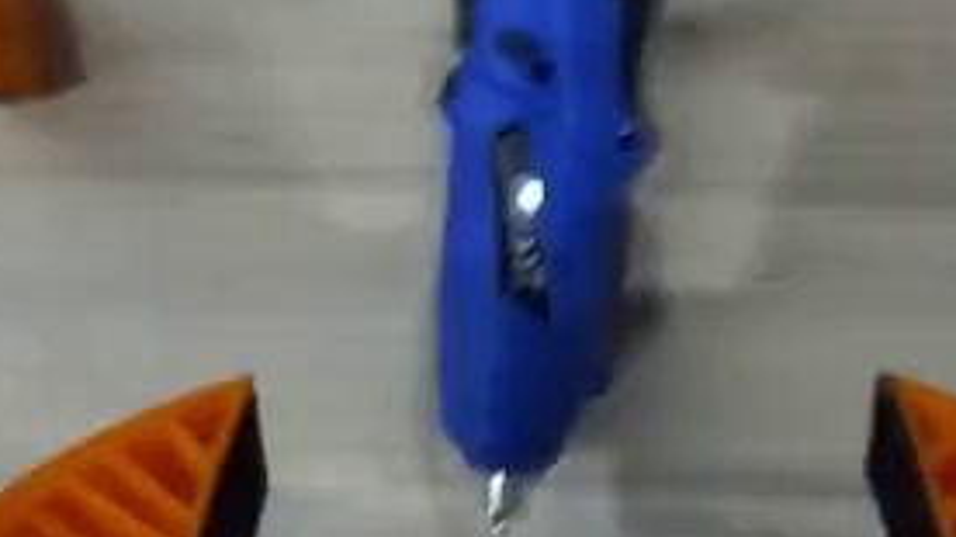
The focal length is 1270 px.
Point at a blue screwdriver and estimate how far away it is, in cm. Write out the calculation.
Pixel: (545, 109)
Edge pixels: (443, 130), (644, 138)
Size in the image = √((644 − 443)² + (138 − 130)²) = 201 px
Real size ≈ 5.3 cm
Distance = focal length × real size / size in the image = 1270 × 5.3 / 201 = 33.5 cm
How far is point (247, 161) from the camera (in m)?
0.373
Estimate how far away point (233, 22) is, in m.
0.367
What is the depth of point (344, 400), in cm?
38.3
